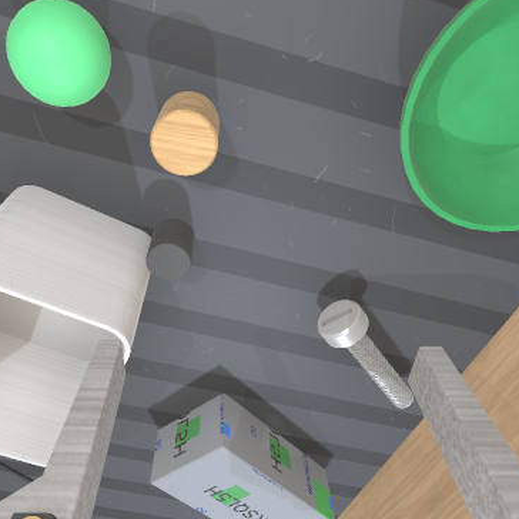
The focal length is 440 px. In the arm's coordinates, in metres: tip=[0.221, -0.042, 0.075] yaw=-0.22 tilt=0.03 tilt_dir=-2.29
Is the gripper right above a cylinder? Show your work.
Cylinder: at (186, 134)
Going straight down, the gripper lands at: (247, 148)
Gap right in the image: about -0.030 m
Gap up in the image: about 0.018 m
Image right, in the arm's axes = (cos(yaw), sin(yaw)) = (cos(-0.22), sin(-0.22)) = (0.976, -0.218)
Image up, in the arm's axes = (-sin(yaw), cos(yaw)) = (0.218, 0.976)
Move = gap right * image right + gap up * image up = -0.030 * (0.976, -0.218) + 0.018 * (0.218, 0.976) = (-0.025, 0.024) m
New position = tip + move = (0.221, -0.042) + (-0.025, 0.024) = (0.196, -0.018) m
Distance to move = sqrt((-0.025)^2 + 0.024^2) = 0.035 m
Lined up (within 0.02 m)? 0.035 >= 0.02, so no
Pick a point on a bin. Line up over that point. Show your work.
Bin: at (13, 345)
Going straight down, the gripper lands at: (247, 148)
Gap right in the image: about -0.155 m
Gap up in the image: about -0.142 m
Image right, in the arm's axes = (cos(yaw), sin(yaw)) = (cos(-0.22), sin(-0.22)) = (0.976, -0.218)
Image up, in the arm's axes = (-sin(yaw), cos(yaw)) = (0.218, 0.976)
Move = gap right * image right + gap up * image up = -0.155 * (0.976, -0.218) + (-0.142) * (0.218, 0.976) = (-0.182, -0.105) m
New position = tip + move = (0.221, -0.042) + (-0.182, -0.105) = (0.039, -0.147) m
Distance to move = sqrt((-0.182)^2 + (-0.105)^2) = 0.210 m
Lined up before the move (within 0.02 m)? 0.210 >= 0.02, so no
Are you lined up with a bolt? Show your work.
Bolt: at (347, 331)
Going straight down, the gripper lands at: (247, 148)
Gap right in the image: about 0.065 m
Gap up in the image: about -0.101 m
Image right, in the arm's axes = (cos(yaw), sin(yaw)) = (cos(-0.22), sin(-0.22)) = (0.976, -0.218)
Image up, in the arm's axes = (-sin(yaw), cos(yaw)) = (0.218, 0.976)
Move = gap right * image right + gap up * image up = 0.065 * (0.976, -0.218) + (-0.101) * (0.218, 0.976) = (0.041, -0.113) m
New position = tip + move = (0.221, -0.042) + (0.041, -0.113) = (0.262, -0.155) m
Distance to move = sqrt(0.041^2 + (-0.113)^2) = 0.120 m
Lined up (within 0.02 m)? 0.120 >= 0.02, so no
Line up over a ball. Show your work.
Ball: at (59, 52)
Going straight down, the gripper lands at: (247, 148)
Gap right in the image: about -0.078 m
Gap up in the image: about 0.052 m
Image right, in the arm's axes = (cos(yaw), sin(yaw)) = (cos(-0.22), sin(-0.22)) = (0.976, -0.218)
Image up, in the arm's axes = (-sin(yaw), cos(yaw)) = (0.218, 0.976)
Move = gap right * image right + gap up * image up = -0.078 * (0.976, -0.218) + 0.052 * (0.218, 0.976) = (-0.065, 0.068) m
New position = tip + move = (0.221, -0.042) + (-0.065, 0.068) = (0.156, 0.026) m
Distance to move = sqrt((-0.065)^2 + 0.068^2) = 0.094 m
Lined up before the move (within 0.02 m)? 0.094 >= 0.02, so no
